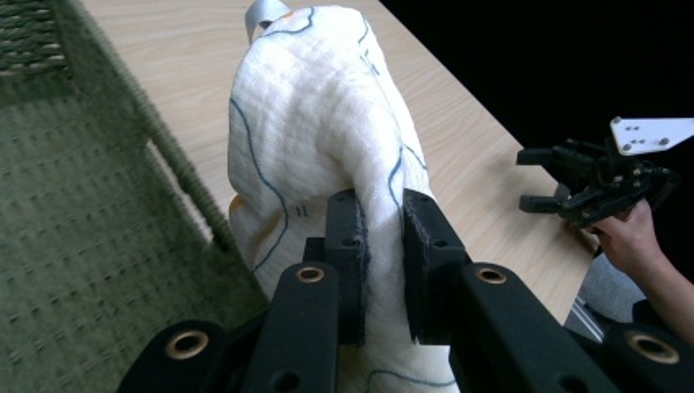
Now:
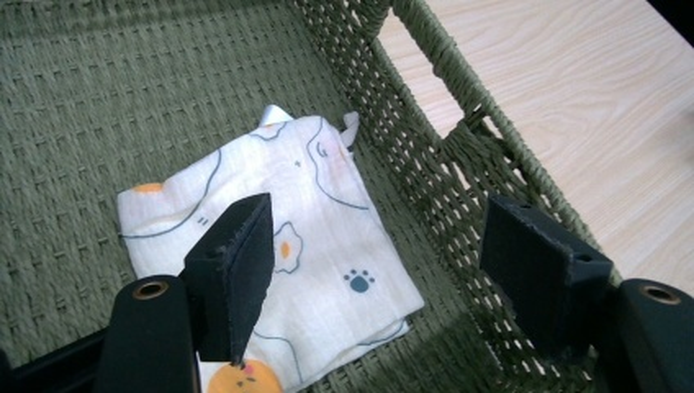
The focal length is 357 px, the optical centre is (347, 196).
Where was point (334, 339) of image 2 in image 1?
out of view
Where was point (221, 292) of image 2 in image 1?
on the gripper
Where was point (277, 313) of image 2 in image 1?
out of view
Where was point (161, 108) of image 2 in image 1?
out of view
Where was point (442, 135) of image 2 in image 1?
hidden
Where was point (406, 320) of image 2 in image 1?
out of view
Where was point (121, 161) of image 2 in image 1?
out of view
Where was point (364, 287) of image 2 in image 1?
out of view
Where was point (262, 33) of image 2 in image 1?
[44, 131]
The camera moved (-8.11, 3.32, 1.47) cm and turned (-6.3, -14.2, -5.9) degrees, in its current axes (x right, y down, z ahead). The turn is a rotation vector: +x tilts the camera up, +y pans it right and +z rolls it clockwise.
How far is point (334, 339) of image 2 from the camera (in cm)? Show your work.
Same point in image 1: out of view, so can't triangulate
Estimated depth ≈ 19.9 cm
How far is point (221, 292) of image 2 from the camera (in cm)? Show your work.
Same point in image 1: it moves with the camera, so can't triangulate
Estimated depth ≈ 6.8 cm
